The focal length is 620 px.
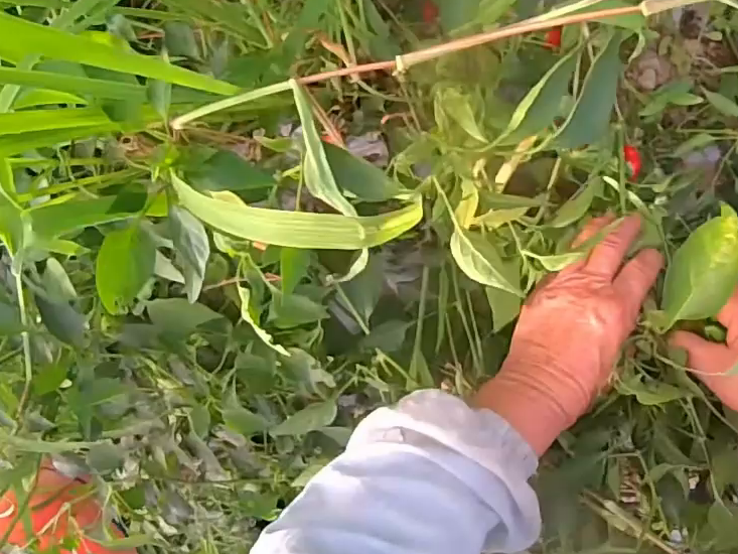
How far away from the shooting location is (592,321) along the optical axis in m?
0.359

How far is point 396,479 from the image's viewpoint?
0.314 meters

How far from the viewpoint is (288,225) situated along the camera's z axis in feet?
0.708

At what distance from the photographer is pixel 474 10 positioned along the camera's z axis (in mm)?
344

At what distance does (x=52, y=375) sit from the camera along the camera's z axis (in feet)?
1.402

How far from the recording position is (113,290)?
0.876 feet

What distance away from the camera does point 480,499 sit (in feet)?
1.019

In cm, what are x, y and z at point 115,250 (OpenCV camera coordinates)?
(-12.0, -1.1, 27.3)

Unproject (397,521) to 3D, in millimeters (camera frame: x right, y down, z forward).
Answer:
(11, 124, 296)

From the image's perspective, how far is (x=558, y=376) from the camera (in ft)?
1.179

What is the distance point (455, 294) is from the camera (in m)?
0.482
